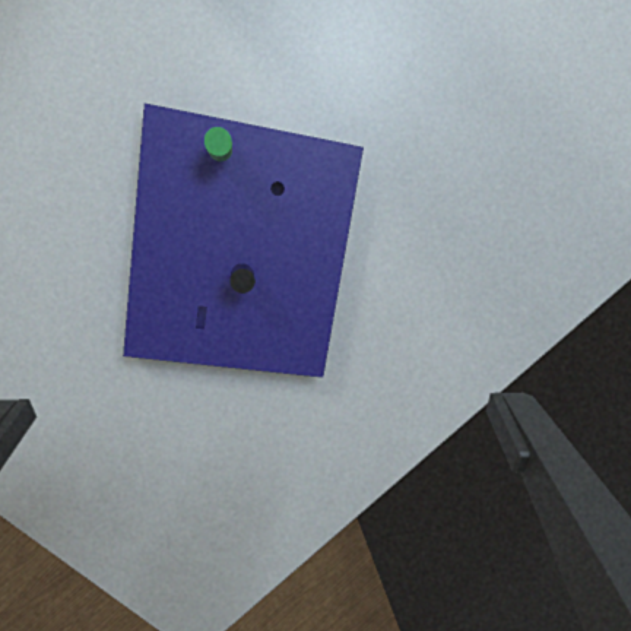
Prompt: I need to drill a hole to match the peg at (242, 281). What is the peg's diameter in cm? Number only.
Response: 1.1

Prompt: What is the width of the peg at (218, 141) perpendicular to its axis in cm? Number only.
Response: 1.1

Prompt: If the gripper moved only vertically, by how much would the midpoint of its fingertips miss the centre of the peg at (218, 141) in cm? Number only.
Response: 6.0

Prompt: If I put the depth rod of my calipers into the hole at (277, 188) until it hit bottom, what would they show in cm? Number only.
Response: 1.0

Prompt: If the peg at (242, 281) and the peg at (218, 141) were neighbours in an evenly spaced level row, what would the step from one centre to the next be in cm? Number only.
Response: 5.6

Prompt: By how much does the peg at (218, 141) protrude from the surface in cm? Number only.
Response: 2.5

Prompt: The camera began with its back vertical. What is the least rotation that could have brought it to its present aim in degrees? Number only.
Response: 75

